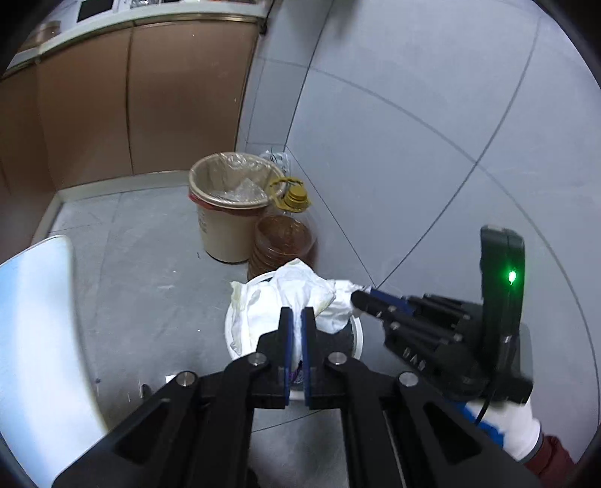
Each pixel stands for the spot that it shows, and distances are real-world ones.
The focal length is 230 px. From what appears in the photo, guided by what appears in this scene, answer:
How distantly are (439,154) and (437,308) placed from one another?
0.765 ft

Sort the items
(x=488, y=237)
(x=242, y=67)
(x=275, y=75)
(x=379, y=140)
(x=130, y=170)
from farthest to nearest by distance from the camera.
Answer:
(x=130, y=170)
(x=242, y=67)
(x=275, y=75)
(x=379, y=140)
(x=488, y=237)

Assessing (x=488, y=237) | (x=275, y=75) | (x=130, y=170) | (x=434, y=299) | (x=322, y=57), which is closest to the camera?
(x=488, y=237)

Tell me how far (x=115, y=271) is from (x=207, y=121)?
0.64 m

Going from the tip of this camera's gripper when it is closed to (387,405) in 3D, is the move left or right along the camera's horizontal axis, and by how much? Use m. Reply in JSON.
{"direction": "right", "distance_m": 0.032}

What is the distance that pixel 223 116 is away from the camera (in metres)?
0.75

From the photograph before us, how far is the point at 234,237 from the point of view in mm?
633

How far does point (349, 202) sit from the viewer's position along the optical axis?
49.6 centimetres

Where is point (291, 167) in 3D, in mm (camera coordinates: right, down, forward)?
(-21, -287, 743)

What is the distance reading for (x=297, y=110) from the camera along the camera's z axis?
26.01 inches

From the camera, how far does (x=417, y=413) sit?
0.05 m

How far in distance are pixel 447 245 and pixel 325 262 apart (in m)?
0.36

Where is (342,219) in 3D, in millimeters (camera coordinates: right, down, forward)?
(104, -78, 528)

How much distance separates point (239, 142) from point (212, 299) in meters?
0.60

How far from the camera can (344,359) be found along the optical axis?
3.06 inches

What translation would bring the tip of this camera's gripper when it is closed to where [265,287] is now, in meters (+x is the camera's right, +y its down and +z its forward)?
(-0.019, -0.014, 0.011)

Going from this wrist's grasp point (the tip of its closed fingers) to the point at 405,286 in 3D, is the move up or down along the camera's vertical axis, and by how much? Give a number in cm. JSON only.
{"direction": "down", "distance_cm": 2.5}

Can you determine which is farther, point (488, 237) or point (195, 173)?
point (195, 173)

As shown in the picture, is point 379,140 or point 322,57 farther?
point 322,57

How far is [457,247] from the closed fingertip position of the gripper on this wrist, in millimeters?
272

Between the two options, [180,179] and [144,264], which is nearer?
[144,264]

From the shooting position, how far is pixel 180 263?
0.70 meters

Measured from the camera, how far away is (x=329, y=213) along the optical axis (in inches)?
22.54

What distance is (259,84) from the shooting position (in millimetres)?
562

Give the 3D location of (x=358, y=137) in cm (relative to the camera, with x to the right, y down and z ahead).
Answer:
(12.9, -24.2, 43.1)

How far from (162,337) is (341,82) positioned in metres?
0.81

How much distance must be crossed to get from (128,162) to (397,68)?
0.98 meters
